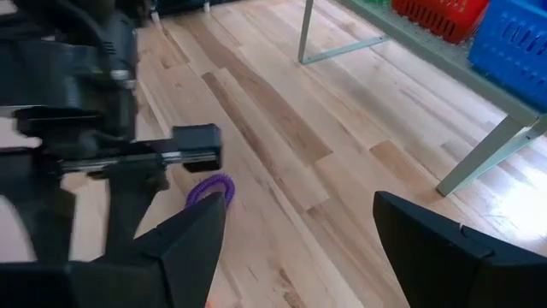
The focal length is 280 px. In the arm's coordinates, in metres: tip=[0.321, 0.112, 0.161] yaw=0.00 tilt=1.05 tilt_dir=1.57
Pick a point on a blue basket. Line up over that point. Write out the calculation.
Blue basket: pixel (508, 55)
Going straight down, the gripper lands at: (290, 299)
Error right in the image ≈ 0.169 m
Error up in the image ≈ 0.142 m
Image right, in the arm's axes = (cos(yaw), sin(yaw)) = (cos(0.00), sin(0.00)) = (1.000, 0.000)
Image up, in the arm's axes = (-sin(yaw), cos(yaw)) = (0.000, 1.000)
Move = error right × image right + error up × image up = 0.169 × (1.000, 0.000) + 0.142 × (0.000, 1.000) = (0.169, 0.142) m
New position = tip + move = (0.321, 0.112) + (0.169, 0.142) = (0.490, 0.254) m
Distance to move = √(0.169² + 0.142²) = 0.221 m
Lined up to begin with (within 0.02 m)? 0.221 ≥ 0.02, so no
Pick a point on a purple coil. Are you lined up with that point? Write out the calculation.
Purple coil: pixel (219, 179)
Going straight down, the gripper lands at: (290, 299)
Error right in the image ≈ -0.078 m
Error up in the image ≈ 0.119 m
Image right, in the arm's axes = (cos(yaw), sin(yaw)) = (cos(0.00), sin(0.00)) = (1.000, 0.000)
Image up, in the arm's axes = (-sin(yaw), cos(yaw)) = (0.000, 1.000)
Move = error right × image right + error up × image up = -0.078 × (1.000, 0.000) + 0.119 × (0.000, 1.000) = (-0.078, 0.119) m
New position = tip + move = (0.321, 0.112) + (-0.078, 0.119) = (0.243, 0.231) m
Distance to move = √((-0.078)² + 0.119²) = 0.142 m
Lined up (within 0.02 m)? 0.142 ≥ 0.02, so no
